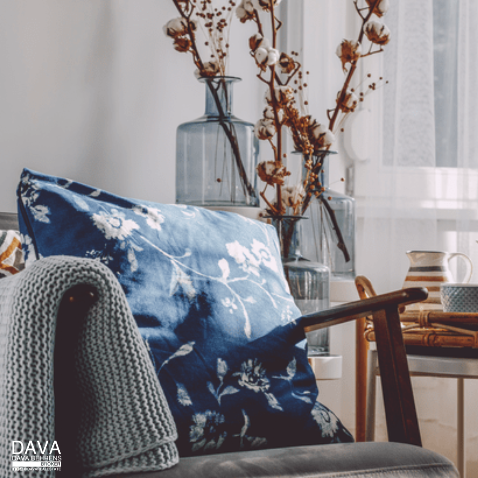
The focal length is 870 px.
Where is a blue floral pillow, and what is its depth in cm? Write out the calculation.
Pixel: (194, 310)
Endpoints: (32, 171), (323, 441)
Size in the image = √((323 - 32)² + (441 - 171)²) = 397 px
Real size ≈ 65.0 cm
Depth = focal length × real size / size in the image = 870 × 65.0 / 397 = 142.4 cm
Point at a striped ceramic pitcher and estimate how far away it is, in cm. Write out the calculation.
Pixel: (432, 275)
Endpoints: (406, 308), (451, 252)
Size in the image = √((451 - 406)² + (308 - 252)²) = 72 px
Real size ≈ 15.9 cm
Depth = focal length × real size / size in the image = 870 × 15.9 / 72 = 192.1 cm
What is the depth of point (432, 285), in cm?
193.1
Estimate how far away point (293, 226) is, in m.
1.80
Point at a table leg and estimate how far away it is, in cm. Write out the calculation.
Pixel: (371, 396)
Endpoints: (370, 441), (372, 350)
Size in the image = √((372 - 370)² + (441 - 350)²) = 91 px
Real size ≈ 19.7 cm
Depth = focal length × real size / size in the image = 870 × 19.7 / 91 = 188.3 cm
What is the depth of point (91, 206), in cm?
141.4
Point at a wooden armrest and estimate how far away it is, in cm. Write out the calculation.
Pixel: (385, 353)
Endpoints: (364, 300), (418, 445)
Size in the image = √((418 - 364)² + (445 - 300)²) = 155 px
Real size ≈ 26.2 cm
Depth = focal length × real size / size in the image = 870 × 26.2 / 155 = 147.1 cm
